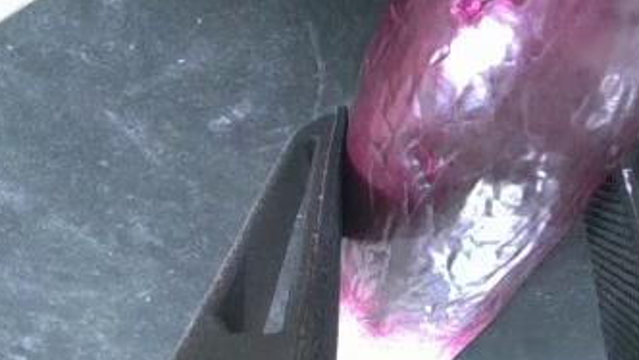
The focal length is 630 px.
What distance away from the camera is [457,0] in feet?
0.28

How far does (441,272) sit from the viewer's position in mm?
106

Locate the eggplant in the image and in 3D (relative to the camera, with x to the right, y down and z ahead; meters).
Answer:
(516, 102), at (0.027, -0.011, 0.084)

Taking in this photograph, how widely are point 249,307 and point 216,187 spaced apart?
7.9 centimetres

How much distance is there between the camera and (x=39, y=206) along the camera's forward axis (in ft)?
0.60

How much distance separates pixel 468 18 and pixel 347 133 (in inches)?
1.52

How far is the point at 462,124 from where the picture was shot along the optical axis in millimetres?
89

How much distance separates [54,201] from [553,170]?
14.0cm

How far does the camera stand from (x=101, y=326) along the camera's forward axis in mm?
218

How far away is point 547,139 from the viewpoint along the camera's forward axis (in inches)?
3.38

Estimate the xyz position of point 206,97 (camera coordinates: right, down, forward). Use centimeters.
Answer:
(-2.4, -1.9, 14.5)

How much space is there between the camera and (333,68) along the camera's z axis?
131 millimetres

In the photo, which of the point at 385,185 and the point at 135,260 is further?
the point at 135,260

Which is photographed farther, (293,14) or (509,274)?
(293,14)

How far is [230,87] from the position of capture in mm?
141

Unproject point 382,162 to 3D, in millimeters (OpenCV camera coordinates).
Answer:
(11, -3, 102)

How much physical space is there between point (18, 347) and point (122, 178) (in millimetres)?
108

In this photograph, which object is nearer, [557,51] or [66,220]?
[557,51]
